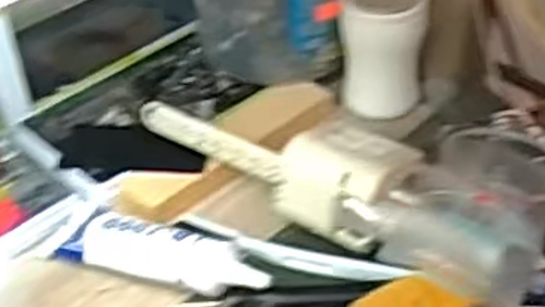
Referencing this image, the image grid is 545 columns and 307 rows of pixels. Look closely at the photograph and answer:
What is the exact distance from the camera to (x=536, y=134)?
1.947 ft

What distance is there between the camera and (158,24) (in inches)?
27.94

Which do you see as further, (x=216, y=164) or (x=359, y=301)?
(x=216, y=164)

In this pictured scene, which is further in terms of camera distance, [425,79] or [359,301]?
[425,79]

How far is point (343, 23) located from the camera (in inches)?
23.15

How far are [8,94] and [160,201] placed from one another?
0.447 feet

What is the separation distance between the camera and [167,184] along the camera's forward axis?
0.54 meters

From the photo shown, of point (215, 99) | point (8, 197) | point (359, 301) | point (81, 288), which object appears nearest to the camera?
point (359, 301)

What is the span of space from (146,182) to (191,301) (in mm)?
87

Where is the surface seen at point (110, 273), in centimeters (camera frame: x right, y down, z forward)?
(-9.0, 6.6, 51.2)

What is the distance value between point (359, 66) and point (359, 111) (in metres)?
0.03

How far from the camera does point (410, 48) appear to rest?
59.1 centimetres

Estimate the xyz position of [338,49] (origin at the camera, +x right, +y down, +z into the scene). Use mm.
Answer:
(44, -69, 609)

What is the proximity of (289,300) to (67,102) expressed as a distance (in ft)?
0.77

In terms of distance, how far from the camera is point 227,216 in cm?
53.6

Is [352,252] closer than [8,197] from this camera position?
Yes

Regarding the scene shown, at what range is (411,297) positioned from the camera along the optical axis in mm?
457

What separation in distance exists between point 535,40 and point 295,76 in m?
0.18

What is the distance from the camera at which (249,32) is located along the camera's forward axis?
0.59 metres

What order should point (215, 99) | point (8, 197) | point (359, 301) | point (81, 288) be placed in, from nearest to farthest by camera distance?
point (359, 301)
point (81, 288)
point (8, 197)
point (215, 99)

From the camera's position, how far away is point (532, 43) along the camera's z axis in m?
0.50

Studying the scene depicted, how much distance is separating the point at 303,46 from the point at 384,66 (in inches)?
2.20

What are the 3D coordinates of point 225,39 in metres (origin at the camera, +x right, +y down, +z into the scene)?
(-0.031, -0.076, 0.609)
